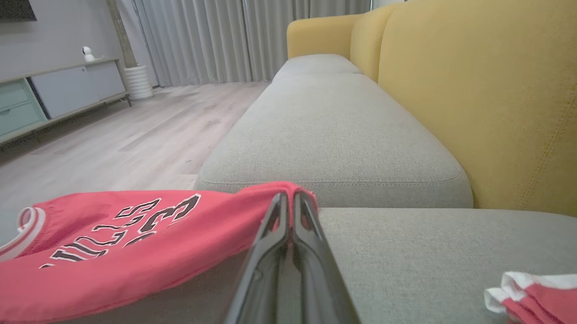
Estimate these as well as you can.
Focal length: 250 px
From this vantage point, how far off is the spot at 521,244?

24 centimetres

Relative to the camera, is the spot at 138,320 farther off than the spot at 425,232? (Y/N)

N

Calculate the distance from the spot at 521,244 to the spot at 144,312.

37 centimetres

